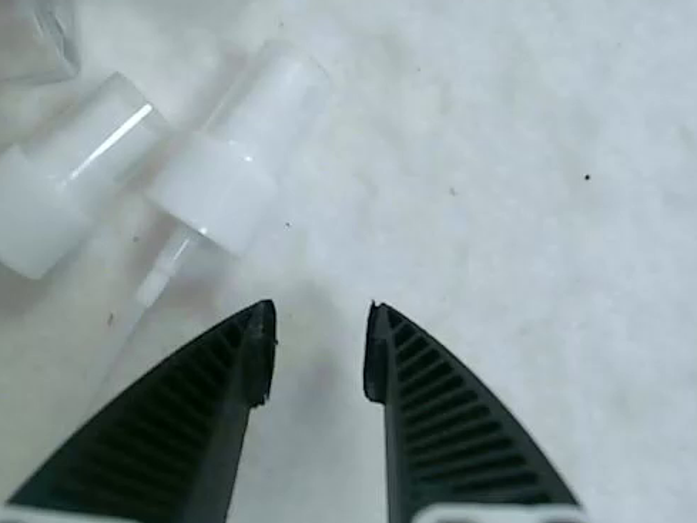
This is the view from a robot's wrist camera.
The counter at pixel (592, 126) lies at a distance from the surface at (171, 446) of about 11.6 cm.
The camera's distance to the counter at pixel (592, 126) comes out to 15.1 cm.
As far as I can tell, the surface at (47, 16) is 14.2 cm from the camera.
Looking through the camera, the surface at (482, 36) is about 15.1 cm away.
The surface at (281, 84) lies at roughly 13.4 cm from the camera.
Seen from the camera, the surface at (479, 244) lies at a depth of 14.8 cm.
